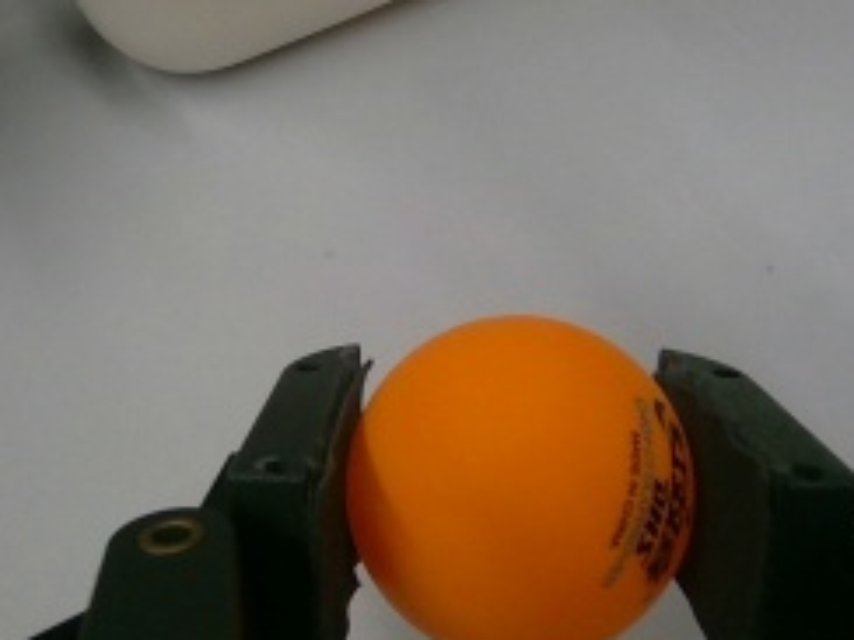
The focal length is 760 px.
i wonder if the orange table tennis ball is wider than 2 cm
Yes.
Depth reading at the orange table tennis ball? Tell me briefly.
Approximately 7.4 cm.
